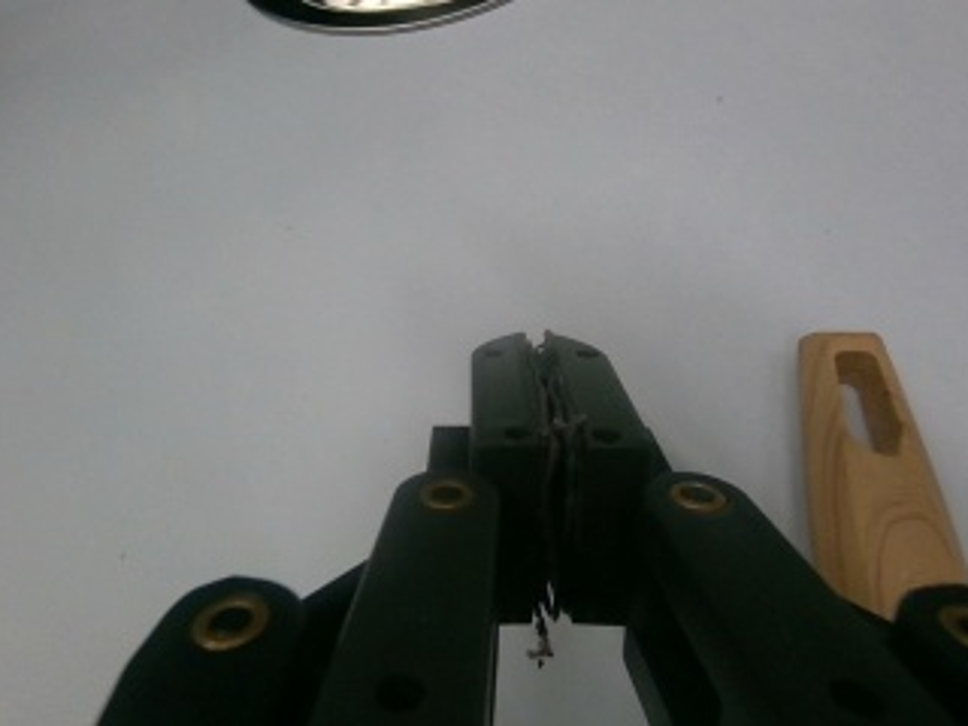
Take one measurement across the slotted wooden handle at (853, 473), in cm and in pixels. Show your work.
True span: about 2.1 cm
Edges: (806, 491), (925, 448)
Span in the image = sqrt((925 - 806)^2 + (491 - 448)^2) = 127 px
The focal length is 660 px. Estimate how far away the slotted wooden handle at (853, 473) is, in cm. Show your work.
Distance from the camera = focal length * true span / span in the image = 660 * 2.1 / 127 = 10.9 cm
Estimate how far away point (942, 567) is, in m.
0.104
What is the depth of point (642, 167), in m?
0.176
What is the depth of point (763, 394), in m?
0.139
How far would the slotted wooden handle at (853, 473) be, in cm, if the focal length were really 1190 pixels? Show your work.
Distance from the camera = focal length * true span / span in the image = 1190 * 2.1 / 127 = 19.7 cm
